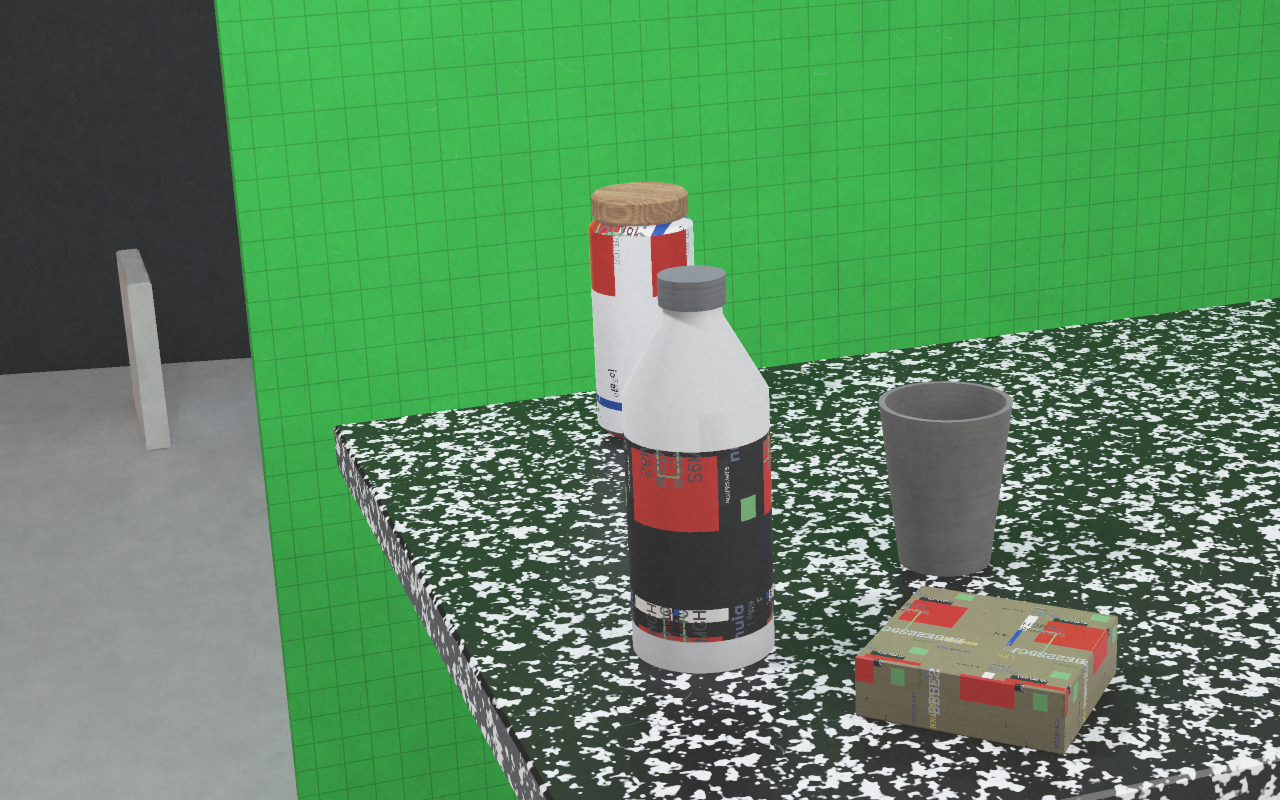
distance from camera to the box seen at (988, 668) in cm? Round it. Number only.
Answer:
82
How far is the bottle seen at (698, 486) from where the picture was taken in cm? Round it. Number only.
Answer:
86
The cup seen at (945, 472) — depth in cm? Round it. Number only.
Answer:
96
Which sits in front relative to the camera, the surface at (822, 602) or the surface at (1232, 274)?
Answer:
surface at (822, 602)
Tell me how far it is between the cup seen at (945, 472) and the bottle seen at (698, 486). In cm, please. Round it. Number only.
Answer:
15
Give me the range from the camera to the surface at (737, 592). In cm, please. Round it. Number only.
Answer:
88
Straight-line distance, the box seen at (988, 668) to the surface at (737, 592) in cm? Round it. Number only.
Answer:
12
